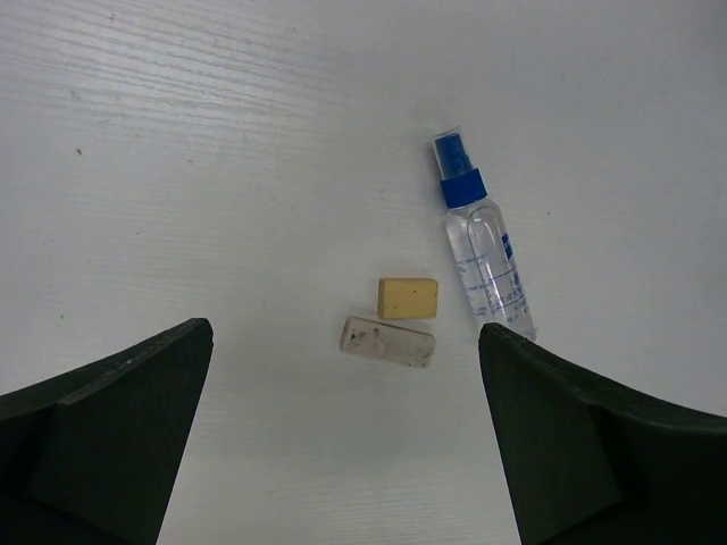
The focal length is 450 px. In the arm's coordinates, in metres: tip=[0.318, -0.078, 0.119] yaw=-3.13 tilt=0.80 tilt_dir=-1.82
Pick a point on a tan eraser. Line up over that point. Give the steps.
Tan eraser: at (404, 298)
Going straight down, the gripper lands at: (301, 289)
Offset right in the image: about 0.058 m
Offset up in the image: about -0.005 m
Image right, in the arm's axes = (cos(yaw), sin(yaw)) = (cos(-3.13), sin(-3.13)) = (-1.000, -0.012)
Image up, in the arm's axes = (-sin(yaw), cos(yaw)) = (0.012, -1.000)
Move = offset right * image right + offset up * image up = 0.058 * (-1.000, -0.012) + (-0.005) * (0.012, -1.000) = (-0.058, 0.004) m
New position = tip + move = (0.318, -0.078) + (-0.058, 0.004) = (0.260, -0.074) m
Distance to move = sqrt((-0.058)^2 + 0.004^2) = 0.058 m
Lined up already (within 0.02 m)? 0.058 >= 0.02, so no
